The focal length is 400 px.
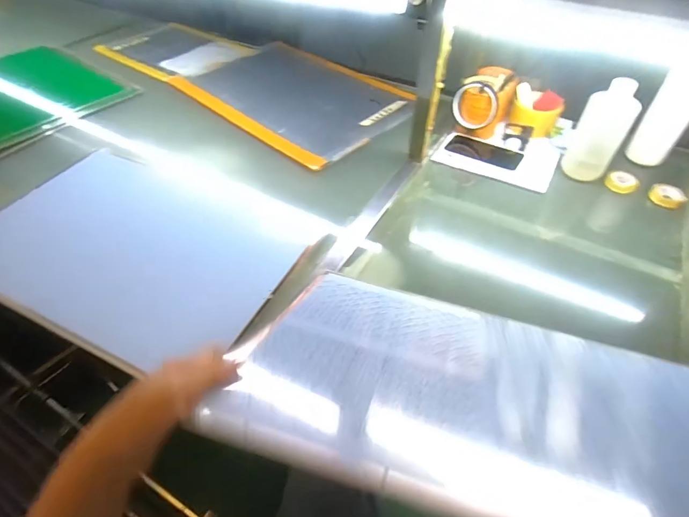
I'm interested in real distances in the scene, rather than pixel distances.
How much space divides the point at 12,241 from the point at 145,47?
0.731 m

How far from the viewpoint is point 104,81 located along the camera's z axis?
1037 millimetres

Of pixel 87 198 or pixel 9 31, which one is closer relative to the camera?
pixel 87 198

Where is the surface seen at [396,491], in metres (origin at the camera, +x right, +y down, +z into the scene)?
(0.033, 0.150, 0.260)

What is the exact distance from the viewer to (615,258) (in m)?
0.625

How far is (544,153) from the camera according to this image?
2.583 ft

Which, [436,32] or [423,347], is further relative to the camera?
[436,32]

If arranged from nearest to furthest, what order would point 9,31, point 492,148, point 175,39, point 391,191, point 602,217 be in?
1. point 391,191
2. point 492,148
3. point 602,217
4. point 175,39
5. point 9,31

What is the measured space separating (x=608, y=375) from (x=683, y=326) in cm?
17.9

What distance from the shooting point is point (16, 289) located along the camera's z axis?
690 mm

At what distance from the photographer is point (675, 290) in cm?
58.7

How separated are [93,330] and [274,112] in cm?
58.7

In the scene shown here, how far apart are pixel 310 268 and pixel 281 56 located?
0.760 metres

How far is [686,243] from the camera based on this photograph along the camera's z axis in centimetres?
64.1

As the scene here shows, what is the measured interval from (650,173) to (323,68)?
0.778m

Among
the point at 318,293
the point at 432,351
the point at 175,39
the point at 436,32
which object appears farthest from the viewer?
the point at 175,39

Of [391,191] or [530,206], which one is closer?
[391,191]

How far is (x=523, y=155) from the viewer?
76.2 centimetres

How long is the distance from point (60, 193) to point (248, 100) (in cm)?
45.1

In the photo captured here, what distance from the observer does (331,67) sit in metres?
1.061

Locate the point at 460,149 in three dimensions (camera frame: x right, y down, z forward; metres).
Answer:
(0.249, -0.234, 0.864)

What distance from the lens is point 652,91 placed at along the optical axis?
0.694 metres

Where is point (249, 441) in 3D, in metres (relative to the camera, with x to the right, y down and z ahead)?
(-0.067, 0.129, 0.285)
